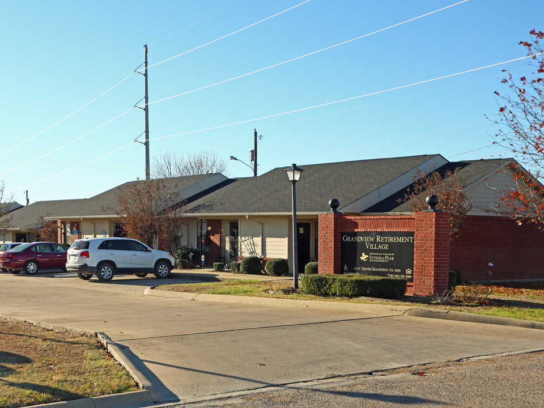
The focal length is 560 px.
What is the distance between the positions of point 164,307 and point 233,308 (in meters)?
1.78

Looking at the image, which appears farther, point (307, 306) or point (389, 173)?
point (389, 173)

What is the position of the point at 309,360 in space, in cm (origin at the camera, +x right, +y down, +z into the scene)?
(54, 224, 800)

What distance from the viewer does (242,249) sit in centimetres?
2667

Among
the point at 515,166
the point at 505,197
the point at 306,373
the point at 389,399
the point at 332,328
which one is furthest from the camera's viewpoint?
the point at 515,166

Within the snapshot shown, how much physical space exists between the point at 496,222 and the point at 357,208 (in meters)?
5.28

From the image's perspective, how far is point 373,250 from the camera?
611 inches

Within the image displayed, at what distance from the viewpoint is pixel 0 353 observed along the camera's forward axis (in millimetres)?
7714

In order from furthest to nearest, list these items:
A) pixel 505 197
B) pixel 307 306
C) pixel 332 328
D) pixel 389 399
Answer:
1. pixel 505 197
2. pixel 307 306
3. pixel 332 328
4. pixel 389 399

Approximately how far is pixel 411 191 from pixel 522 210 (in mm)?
6201

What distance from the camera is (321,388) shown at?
6652 mm

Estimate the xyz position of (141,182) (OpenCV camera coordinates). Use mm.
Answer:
(-7940, -1326, 34066)

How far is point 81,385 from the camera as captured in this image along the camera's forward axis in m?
6.30

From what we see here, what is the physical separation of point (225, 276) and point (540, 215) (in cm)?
1212

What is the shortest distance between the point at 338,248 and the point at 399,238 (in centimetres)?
212

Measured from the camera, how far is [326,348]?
8712 mm

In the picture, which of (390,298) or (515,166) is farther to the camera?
(515,166)

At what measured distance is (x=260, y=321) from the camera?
445 inches

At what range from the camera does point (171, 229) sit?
28636 mm

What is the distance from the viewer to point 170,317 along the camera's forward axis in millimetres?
12010

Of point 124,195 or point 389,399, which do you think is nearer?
point 389,399

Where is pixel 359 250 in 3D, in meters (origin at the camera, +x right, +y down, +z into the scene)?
(2.49, 1.33, 15.86)

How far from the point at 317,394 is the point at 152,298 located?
34.7 feet
